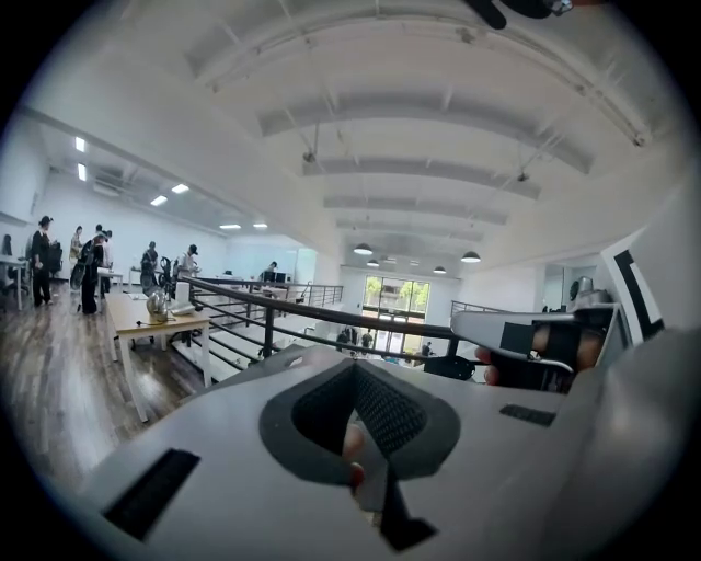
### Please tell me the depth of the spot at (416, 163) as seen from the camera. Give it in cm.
287.1 centimetres.

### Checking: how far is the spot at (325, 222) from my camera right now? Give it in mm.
5194 millimetres.

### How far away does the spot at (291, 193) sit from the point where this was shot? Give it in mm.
3300 millimetres.

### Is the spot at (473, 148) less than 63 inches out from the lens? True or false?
False.

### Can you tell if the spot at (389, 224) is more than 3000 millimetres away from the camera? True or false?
True.

